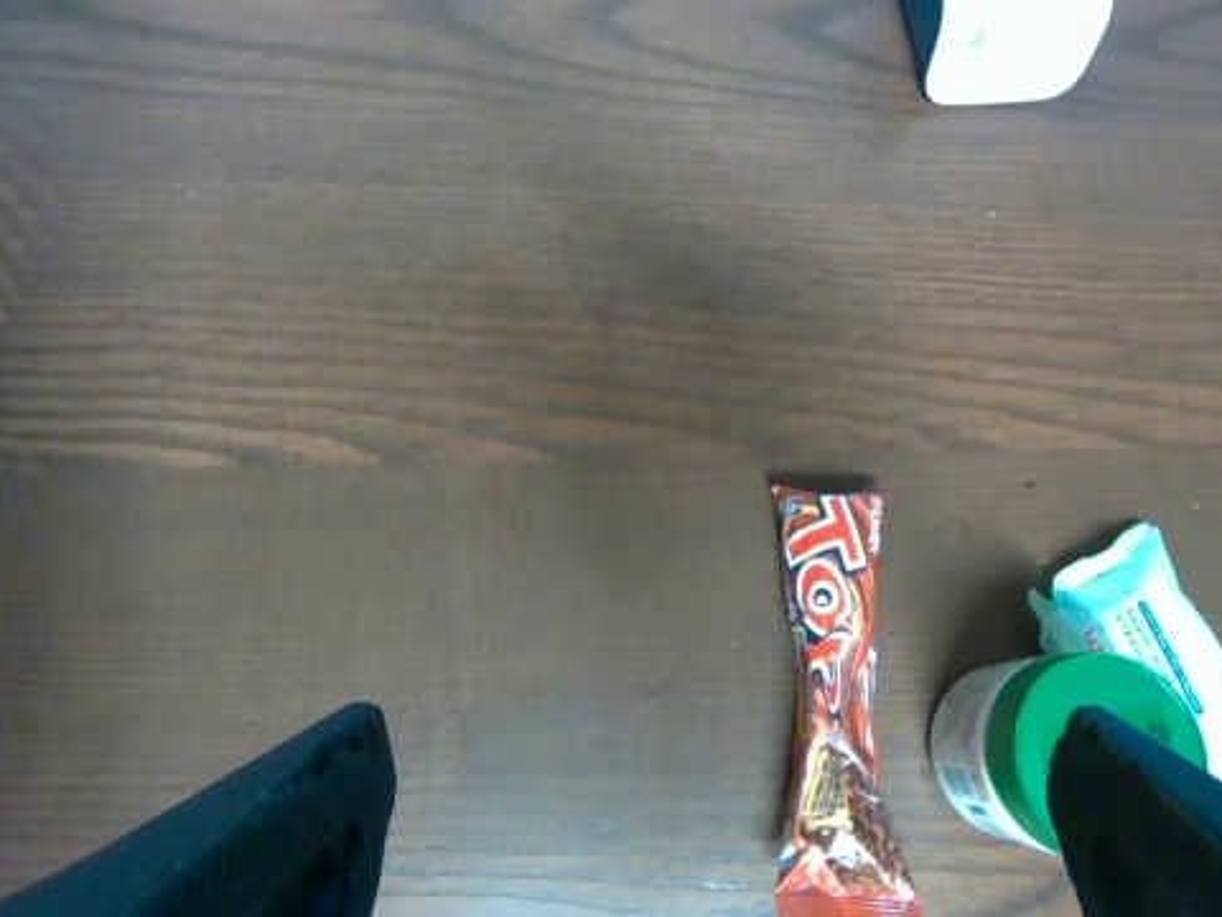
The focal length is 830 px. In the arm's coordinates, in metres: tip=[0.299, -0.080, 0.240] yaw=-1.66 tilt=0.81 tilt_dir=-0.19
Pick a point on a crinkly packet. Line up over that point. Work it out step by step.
Crinkly packet: pixel (843, 874)
Where the gripper would land: (642, 754)
Offset right in the image ~ 0.072 m
Offset up in the image ~ -0.040 m
Image right, in the arm's axes = (cos(yaw), sin(yaw)) = (cos(-1.66), sin(-1.66)) = (-0.089, -0.996)
Image up, in the arm's axes = (-sin(yaw), cos(yaw)) = (0.996, -0.089)
Move = offset right * image right + offset up * image up = 0.072 * (-0.089, -0.996) + (-0.040) * (0.996, -0.089) = (-0.046, -0.068) m
Goal = tip + move = (0.299, -0.080) + (-0.046, -0.068) = (0.253, -0.148) m
Distance to move = sqrt((-0.046)**2 + (-0.068)**2) = 0.082 m
Lined up to begin with (within 0.02 m)? 0.082 >= 0.02, so no
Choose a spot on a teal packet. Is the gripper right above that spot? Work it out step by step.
Teal packet: pixel (1113, 610)
Where the gripper would land: (642, 754)
Offset right in the image ~ 0.188 m
Offset up in the image ~ 0.057 m
Image right, in the arm's axes = (cos(yaw), sin(yaw)) = (cos(-1.66), sin(-1.66)) = (-0.089, -0.996)
Image up, in the arm's axes = (-sin(yaw), cos(yaw)) = (0.996, -0.089)
Move = offset right * image right + offset up * image up = 0.188 * (-0.089, -0.996) + 0.057 * (0.996, -0.089) = (0.040, -0.192) m
Goal = tip + move = (0.299, -0.080) + (0.040, -0.192) = (0.339, -0.272) m
Distance to move = sqrt(0.040**2 + (-0.192)**2) = 0.196 m
Lined up (within 0.02 m)? 0.196 >= 0.02, so no
